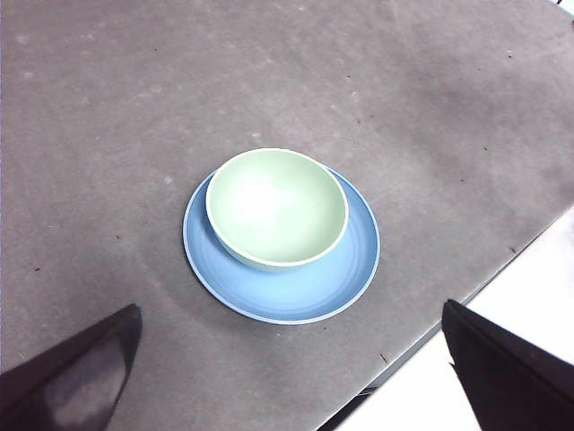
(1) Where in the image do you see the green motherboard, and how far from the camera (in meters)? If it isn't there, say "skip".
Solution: skip
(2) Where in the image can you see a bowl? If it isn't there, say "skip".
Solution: (276,206)
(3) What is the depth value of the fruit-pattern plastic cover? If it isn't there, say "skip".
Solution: skip
